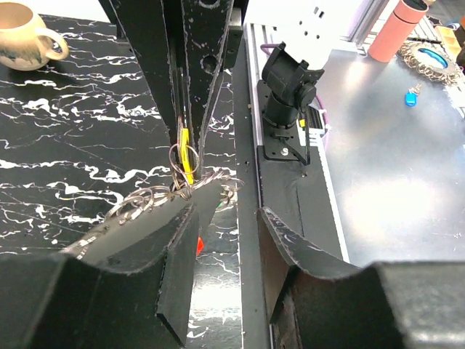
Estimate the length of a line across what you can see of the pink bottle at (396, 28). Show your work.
Real size ≈ 6.1 cm
Endpoints: (386, 21), (408, 36)
Size in pixels = sqrt((408 - 386)^2 + (36 - 21)^2) = 27 px
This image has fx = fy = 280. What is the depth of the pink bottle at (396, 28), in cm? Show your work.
Depth = focal length * real size / size in pixels = 280 * 6.1 / 27 = 63.3 cm
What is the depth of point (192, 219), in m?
0.129
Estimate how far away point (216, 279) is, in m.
0.395
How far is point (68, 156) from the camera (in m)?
0.452
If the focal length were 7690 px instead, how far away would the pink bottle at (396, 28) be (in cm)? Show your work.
Depth = focal length * real size / size in pixels = 7690 * 6.1 / 27 = 1737.4 cm
